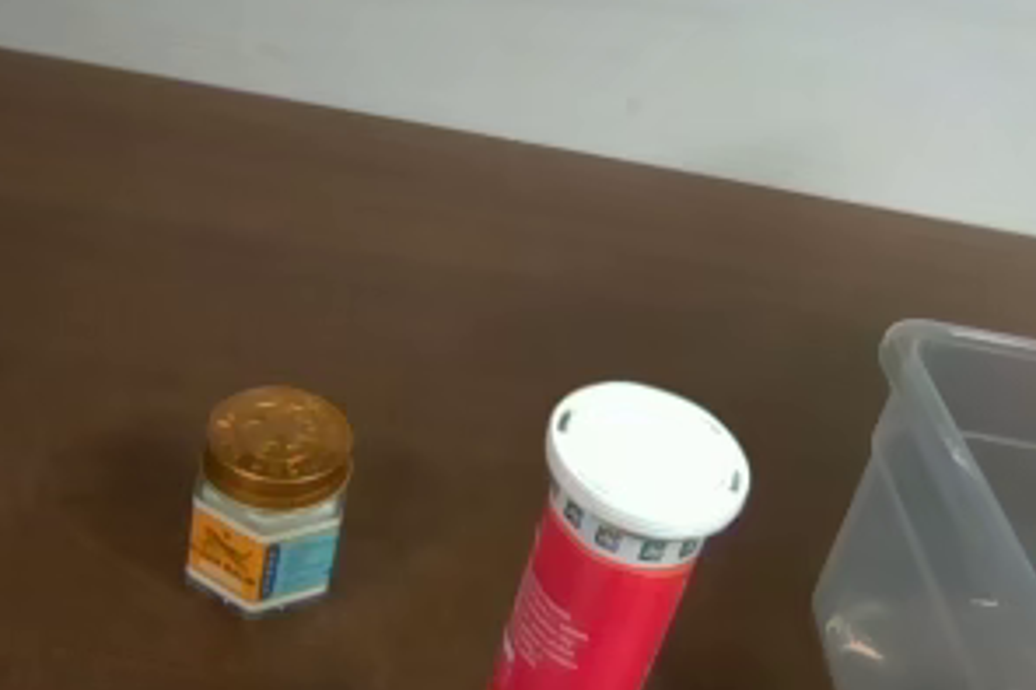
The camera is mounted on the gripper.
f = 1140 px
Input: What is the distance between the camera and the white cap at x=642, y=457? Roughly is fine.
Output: 18 centimetres.
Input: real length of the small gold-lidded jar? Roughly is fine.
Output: 6 centimetres.
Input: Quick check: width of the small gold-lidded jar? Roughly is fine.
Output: 4 centimetres.
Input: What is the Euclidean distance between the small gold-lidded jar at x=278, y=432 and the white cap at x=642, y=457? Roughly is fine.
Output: 15 centimetres.
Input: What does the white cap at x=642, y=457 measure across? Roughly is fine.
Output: 3 centimetres.
